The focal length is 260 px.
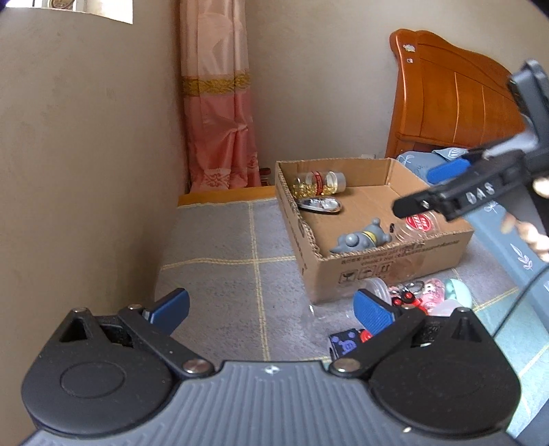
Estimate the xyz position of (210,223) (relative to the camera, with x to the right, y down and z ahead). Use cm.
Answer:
(-9.9, -1.2, 40.1)

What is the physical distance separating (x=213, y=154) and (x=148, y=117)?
1.215ft

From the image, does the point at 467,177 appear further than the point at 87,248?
No

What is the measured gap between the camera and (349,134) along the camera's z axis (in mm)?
1156

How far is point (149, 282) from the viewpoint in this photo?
423 mm

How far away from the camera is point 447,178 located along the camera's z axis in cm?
23.6

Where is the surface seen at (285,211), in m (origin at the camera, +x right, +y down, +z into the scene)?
(0.021, -0.029, 0.380)

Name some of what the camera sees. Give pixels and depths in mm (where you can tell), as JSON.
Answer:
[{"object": "dark cube", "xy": [343, 343], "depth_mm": 221}, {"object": "red label", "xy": [417, 223], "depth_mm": 324}, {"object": "open cardboard box", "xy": [394, 268], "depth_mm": 276}, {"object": "wooden headboard", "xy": [456, 103], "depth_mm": 911}, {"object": "clear cup", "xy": [375, 288]}, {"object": "pink curtain", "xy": [219, 113], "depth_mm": 726}]

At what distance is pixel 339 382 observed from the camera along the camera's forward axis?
0.053 metres

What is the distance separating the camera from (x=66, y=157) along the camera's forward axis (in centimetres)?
19.5

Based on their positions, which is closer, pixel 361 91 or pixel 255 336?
pixel 255 336

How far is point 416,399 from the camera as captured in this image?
0.042m

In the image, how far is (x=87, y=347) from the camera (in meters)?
0.056

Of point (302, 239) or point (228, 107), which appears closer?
point (302, 239)

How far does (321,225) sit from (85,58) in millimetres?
407

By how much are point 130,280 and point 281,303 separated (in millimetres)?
239

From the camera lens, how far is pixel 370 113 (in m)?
1.091

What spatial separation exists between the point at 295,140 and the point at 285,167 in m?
0.775
